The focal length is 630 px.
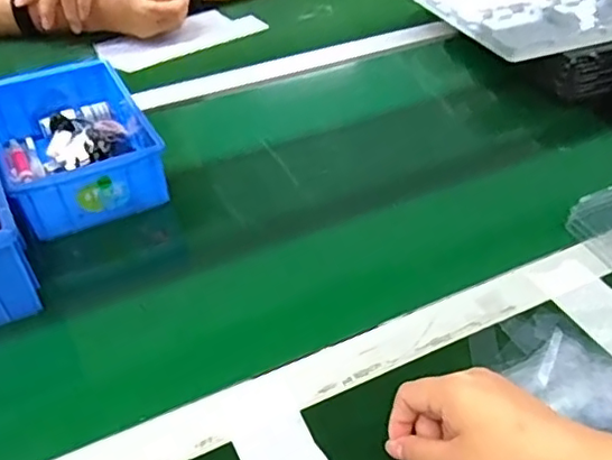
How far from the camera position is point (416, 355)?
456 mm

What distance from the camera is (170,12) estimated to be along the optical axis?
2.811 ft

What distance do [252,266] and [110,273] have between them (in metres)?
0.137

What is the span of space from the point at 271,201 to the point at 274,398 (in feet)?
0.830

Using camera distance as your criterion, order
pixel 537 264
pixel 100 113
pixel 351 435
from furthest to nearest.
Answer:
pixel 100 113 → pixel 537 264 → pixel 351 435

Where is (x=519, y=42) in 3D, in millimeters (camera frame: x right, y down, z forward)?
(236, -203, 715)

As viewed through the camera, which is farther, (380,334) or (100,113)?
(100,113)

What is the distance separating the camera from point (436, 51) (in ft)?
3.115

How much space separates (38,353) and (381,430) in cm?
36.6

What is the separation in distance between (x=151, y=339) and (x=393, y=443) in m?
0.338

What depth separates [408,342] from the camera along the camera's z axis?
1.524ft

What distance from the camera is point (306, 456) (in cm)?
39.3

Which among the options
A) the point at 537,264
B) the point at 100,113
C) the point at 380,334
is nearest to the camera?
the point at 380,334

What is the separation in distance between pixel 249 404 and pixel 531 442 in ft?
0.622

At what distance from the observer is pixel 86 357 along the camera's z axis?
61.9cm

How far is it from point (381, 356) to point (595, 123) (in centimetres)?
42.2

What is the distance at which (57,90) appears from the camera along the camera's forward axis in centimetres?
70.6

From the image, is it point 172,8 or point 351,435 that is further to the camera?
point 172,8

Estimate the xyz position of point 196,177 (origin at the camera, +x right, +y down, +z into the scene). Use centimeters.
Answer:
(-10.2, -4.7, 61.9)

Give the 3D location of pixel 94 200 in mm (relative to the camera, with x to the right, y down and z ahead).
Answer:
(-185, -23, 577)

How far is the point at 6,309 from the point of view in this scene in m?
0.492

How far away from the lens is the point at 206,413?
16.51 inches

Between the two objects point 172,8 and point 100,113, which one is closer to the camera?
point 100,113
